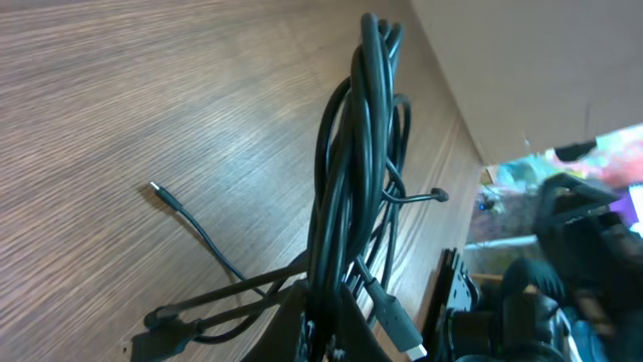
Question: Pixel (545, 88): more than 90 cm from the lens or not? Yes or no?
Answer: No.

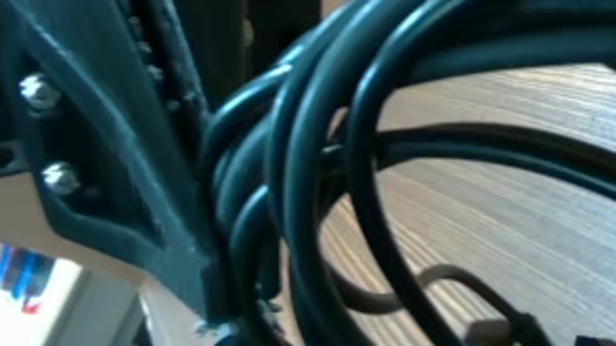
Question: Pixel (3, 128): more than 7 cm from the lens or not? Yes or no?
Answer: Yes.

